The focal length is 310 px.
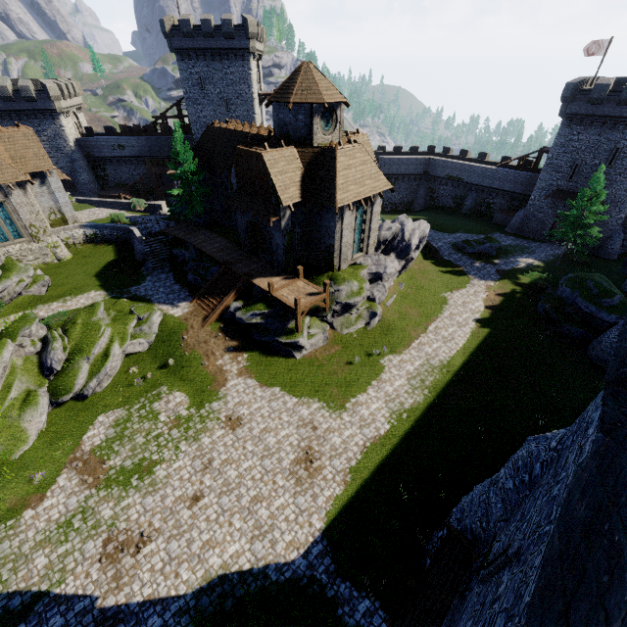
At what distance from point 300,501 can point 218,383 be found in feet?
32.0

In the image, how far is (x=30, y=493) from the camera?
643 inches

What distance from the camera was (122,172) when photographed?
167 feet

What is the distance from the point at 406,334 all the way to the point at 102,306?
24.6 m

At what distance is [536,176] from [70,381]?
55859 millimetres

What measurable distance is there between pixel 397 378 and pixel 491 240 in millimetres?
25277

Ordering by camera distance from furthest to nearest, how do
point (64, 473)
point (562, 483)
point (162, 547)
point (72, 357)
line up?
1. point (72, 357)
2. point (64, 473)
3. point (162, 547)
4. point (562, 483)

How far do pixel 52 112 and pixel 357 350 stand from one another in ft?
175

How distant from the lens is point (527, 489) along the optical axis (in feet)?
28.9

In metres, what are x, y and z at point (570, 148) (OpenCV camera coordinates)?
(29.94, -19.22, 36.50)

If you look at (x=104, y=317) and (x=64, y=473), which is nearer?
(x=64, y=473)

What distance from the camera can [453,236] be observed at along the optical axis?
41.9 meters

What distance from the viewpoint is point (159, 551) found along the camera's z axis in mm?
14531

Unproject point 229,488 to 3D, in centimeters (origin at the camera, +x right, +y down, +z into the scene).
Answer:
(-446, 932, 1670)

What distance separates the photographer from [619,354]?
9.16ft

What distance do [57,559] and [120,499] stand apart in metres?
3.02

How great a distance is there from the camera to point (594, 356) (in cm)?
2433

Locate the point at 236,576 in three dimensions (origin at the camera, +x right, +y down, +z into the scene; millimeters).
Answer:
(-3419, 11694, 13938)

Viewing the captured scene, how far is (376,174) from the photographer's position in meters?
25.2

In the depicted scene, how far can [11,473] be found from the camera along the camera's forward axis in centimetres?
1689

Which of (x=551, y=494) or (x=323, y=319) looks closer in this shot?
(x=551, y=494)

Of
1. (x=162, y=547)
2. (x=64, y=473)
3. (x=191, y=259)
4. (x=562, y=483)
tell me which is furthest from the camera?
(x=191, y=259)
